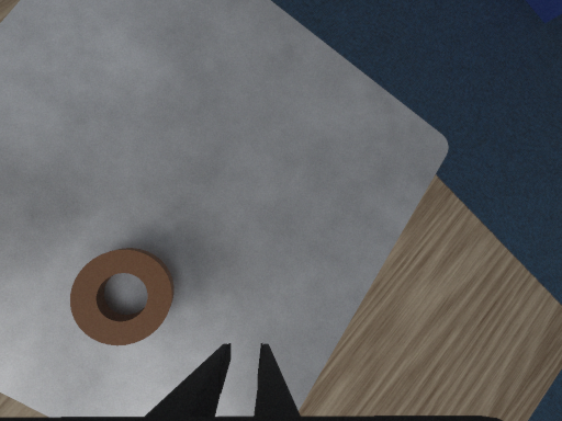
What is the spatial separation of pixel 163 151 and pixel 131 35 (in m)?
0.089

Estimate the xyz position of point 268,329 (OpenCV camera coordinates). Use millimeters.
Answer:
(-10, 92, 279)

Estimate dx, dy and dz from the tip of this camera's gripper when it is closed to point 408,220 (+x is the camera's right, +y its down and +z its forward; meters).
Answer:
(0.125, -0.054, 0.147)

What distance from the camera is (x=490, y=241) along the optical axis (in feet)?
1.064

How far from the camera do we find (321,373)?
0.287m

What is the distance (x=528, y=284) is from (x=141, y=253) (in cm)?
33.5

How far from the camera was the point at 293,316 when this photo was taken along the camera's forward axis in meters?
0.283

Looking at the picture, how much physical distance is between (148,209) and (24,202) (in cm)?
8.1

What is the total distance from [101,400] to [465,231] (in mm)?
318

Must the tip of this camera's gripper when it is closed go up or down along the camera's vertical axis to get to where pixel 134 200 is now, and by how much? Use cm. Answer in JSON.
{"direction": "up", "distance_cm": 7.0}

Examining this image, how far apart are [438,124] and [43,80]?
1332 mm

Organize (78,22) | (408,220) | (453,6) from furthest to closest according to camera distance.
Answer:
(453,6), (408,220), (78,22)

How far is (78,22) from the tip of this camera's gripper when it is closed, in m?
0.256

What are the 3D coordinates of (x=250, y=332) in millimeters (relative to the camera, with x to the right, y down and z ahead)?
(-23, 93, 276)

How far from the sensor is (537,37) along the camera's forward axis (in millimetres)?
1442

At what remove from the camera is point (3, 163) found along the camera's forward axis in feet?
0.805

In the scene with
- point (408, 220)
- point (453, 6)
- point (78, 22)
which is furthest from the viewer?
point (453, 6)

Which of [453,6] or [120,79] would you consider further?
[453,6]

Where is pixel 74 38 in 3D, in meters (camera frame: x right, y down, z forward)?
(-0.148, -0.123, 0.258)

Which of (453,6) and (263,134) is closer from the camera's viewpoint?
(263,134)

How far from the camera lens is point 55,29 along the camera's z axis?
0.839 feet

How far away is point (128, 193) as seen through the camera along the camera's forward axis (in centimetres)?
26.1

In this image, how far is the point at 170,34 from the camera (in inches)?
10.72

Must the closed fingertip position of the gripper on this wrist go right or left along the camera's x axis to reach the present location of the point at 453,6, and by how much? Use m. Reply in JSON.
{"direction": "right", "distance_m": 0.670}

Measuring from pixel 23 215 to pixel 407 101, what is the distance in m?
1.300

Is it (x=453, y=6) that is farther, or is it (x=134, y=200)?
(x=453, y=6)

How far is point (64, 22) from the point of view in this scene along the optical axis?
25.7 cm
